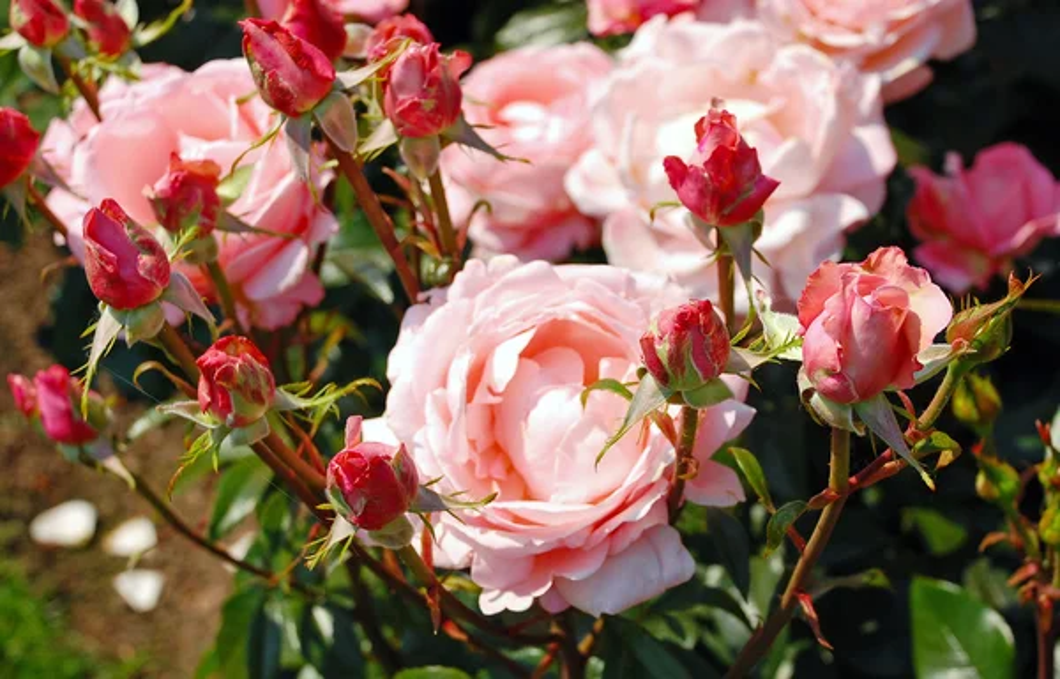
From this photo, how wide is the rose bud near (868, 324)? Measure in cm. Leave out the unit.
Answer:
3.7
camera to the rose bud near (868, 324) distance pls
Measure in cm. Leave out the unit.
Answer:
44.7
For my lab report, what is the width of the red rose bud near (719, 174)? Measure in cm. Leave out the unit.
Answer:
2.9
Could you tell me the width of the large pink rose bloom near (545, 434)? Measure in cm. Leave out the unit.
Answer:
10.7
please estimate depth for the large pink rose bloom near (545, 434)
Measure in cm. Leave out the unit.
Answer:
54.3
